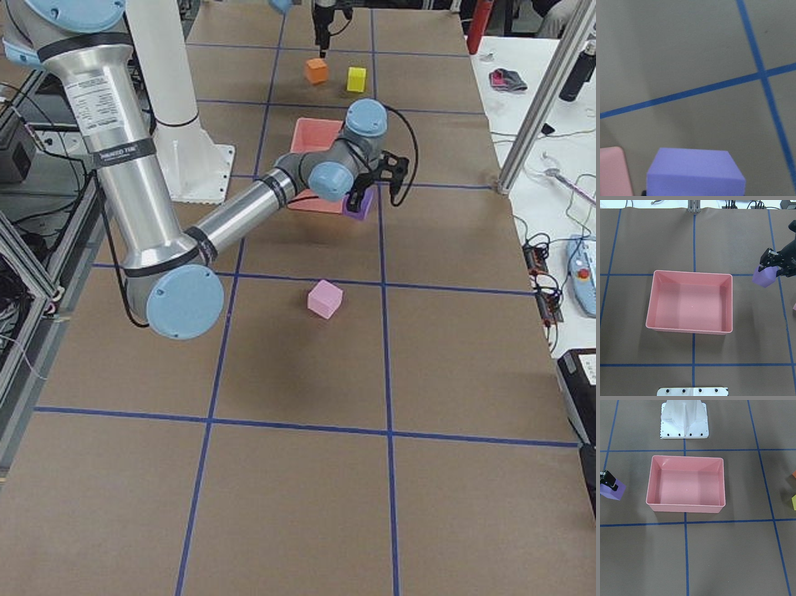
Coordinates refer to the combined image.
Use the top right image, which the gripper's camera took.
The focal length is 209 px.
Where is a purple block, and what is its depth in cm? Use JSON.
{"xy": [694, 170], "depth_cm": 12.6}
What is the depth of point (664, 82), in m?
0.34
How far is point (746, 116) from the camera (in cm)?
30.0
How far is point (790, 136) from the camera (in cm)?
28.4
